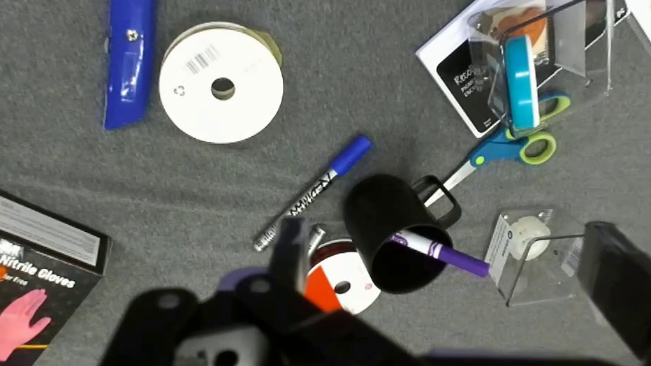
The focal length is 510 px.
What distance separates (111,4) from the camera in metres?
0.396

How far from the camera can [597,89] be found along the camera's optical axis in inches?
19.02

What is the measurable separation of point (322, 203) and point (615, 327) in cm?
42.3

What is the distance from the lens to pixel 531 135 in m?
0.573

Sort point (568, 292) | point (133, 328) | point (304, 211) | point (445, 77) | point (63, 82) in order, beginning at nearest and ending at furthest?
1. point (133, 328)
2. point (63, 82)
3. point (445, 77)
4. point (304, 211)
5. point (568, 292)

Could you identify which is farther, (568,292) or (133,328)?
(568,292)

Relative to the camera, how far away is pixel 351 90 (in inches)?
19.38

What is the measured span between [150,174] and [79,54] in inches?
4.72

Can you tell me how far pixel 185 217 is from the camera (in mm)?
519

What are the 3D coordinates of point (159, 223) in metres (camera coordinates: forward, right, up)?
(0.514, -0.162, -0.040)

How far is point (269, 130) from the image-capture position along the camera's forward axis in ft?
1.617

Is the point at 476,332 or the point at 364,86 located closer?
the point at 364,86

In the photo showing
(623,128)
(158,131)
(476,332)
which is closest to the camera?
(158,131)

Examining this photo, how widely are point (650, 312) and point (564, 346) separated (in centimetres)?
82.0

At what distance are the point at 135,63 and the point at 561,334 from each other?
747mm

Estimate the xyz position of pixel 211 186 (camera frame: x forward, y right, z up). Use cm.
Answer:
(50.7, -11.1, -0.4)

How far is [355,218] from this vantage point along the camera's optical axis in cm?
52.3

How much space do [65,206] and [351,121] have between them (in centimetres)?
27.6

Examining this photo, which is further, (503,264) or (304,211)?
(503,264)

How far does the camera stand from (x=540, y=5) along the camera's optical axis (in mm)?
441

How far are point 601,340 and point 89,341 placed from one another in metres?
0.790

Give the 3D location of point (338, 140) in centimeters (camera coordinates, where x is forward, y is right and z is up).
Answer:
(51.7, 1.3, 4.3)
